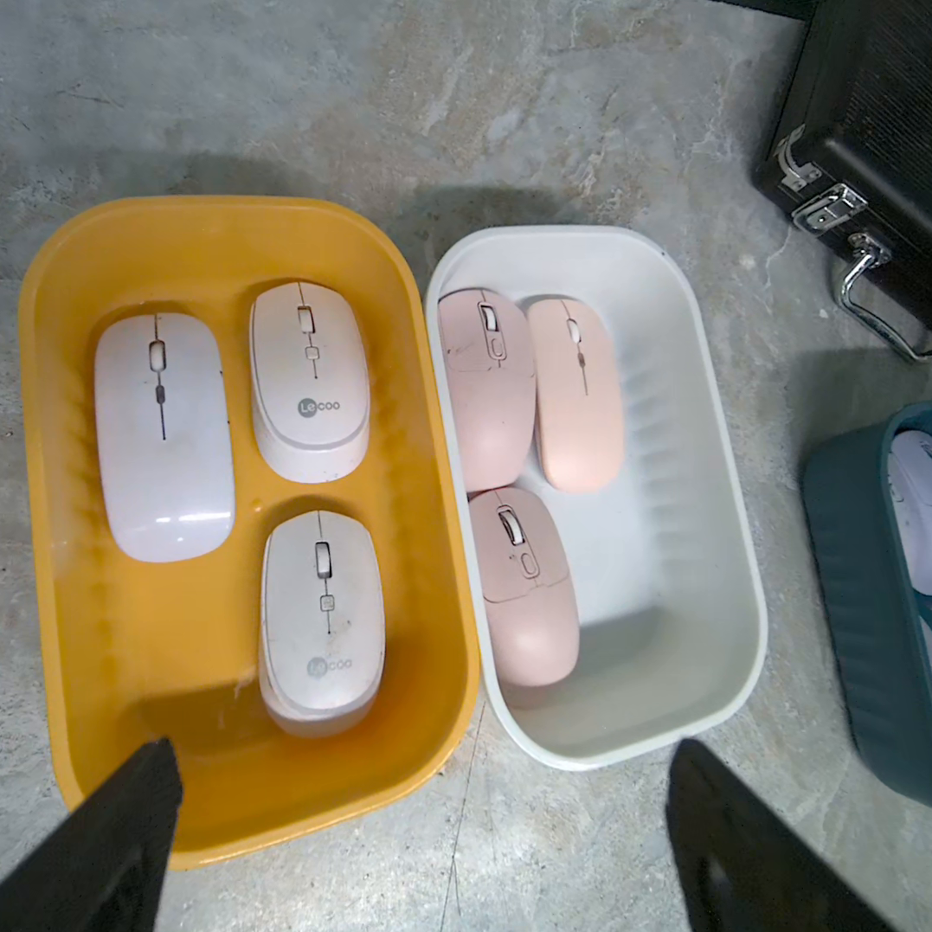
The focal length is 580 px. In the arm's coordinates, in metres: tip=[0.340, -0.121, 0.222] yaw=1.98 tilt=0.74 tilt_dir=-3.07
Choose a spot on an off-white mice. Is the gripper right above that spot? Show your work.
Off-white mice: at (324, 595)
Going straight down, the gripper lands at: (302, 636)
Offset right in the image ≈ 0.010 m
Offset up in the image ≈ 0.018 m
Image right, in the arm's axes = (cos(yaw), sin(yaw)) = (cos(1.98), sin(1.98)) = (-0.398, 0.917)
Image up, in the arm's axes = (-sin(yaw), cos(yaw)) = (-0.917, -0.398)
Move = offset right * image right + offset up * image up = 0.010 * (-0.398, 0.917) + 0.018 * (-0.917, -0.398) = (-0.020, 0.002) m
New position = tip + move = (0.340, -0.121) + (-0.020, 0.002) = (0.320, -0.119) m
Distance to move = sqrt((-0.020)^2 + 0.002^2) = 0.02010 m
Lined up (within 0.02 m)? 0.02010 >= 0.02, so no
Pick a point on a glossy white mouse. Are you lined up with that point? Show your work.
Glossy white mouse: at (163, 414)
Going straight down, the gripper lands at: (302, 636)
Offset right in the image ≈ -0.069 m
Offset up in the image ≈ 0.095 m
Image right, in the arm's axes = (cos(yaw), sin(yaw)) = (cos(1.98), sin(1.98)) = (-0.398, 0.917)
Image up, in the arm's axes = (-sin(yaw), cos(yaw)) = (-0.917, -0.398)
Move = offset right * image right + offset up * image up = -0.069 * (-0.398, 0.917) + 0.095 * (-0.917, -0.398) = (-0.060, -0.101) m
New position = tip + move = (0.340, -0.121) + (-0.060, -0.101) = (0.280, -0.222) m
Distance to move = sqrt((-0.060)^2 + (-0.101)^2) = 0.117 m
Lined up (within 0.02 m)? 0.117 >= 0.02, so no
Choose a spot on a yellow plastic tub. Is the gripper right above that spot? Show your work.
Yellow plastic tub: at (145, 631)
Going straight down, the gripper lands at: (302, 636)
Offset right in the image ≈ -0.071 m
Offset up in the image ≈ 0.002 m
Image right, in the arm's axes = (cos(yaw), sin(yaw)) = (cos(1.98), sin(1.98)) = (-0.398, 0.917)
Image up, in the arm's axes = (-sin(yaw), cos(yaw)) = (-0.917, -0.398)
Move = offset right * image right + offset up * image up = -0.071 * (-0.398, 0.917) + 0.002 * (-0.917, -0.398) = (0.026, -0.066) m
New position = tip + move = (0.340, -0.121) + (0.026, -0.066) = (0.366, -0.187) m
Distance to move = sqrt(0.026^2 + (-0.066)^2) = 0.071 m
Lined up (within 0.02 m)? 0.071 >= 0.02, so no
